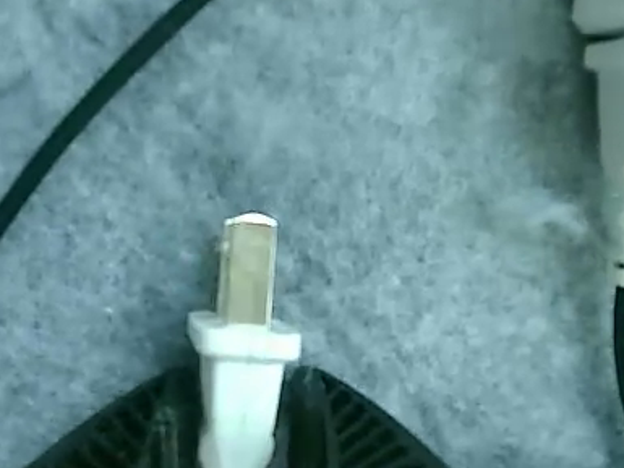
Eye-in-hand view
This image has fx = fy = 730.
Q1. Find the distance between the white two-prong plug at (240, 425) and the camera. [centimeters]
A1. Around 10.5 cm.

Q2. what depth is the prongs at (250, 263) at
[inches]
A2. Around 4.2 in.

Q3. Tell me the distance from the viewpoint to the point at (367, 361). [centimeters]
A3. Around 12.2 cm.

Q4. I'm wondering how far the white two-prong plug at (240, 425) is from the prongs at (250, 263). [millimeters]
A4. Around 24 mm.

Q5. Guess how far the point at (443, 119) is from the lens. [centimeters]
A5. Around 12.1 cm.

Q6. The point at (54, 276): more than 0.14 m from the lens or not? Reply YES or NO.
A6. NO.

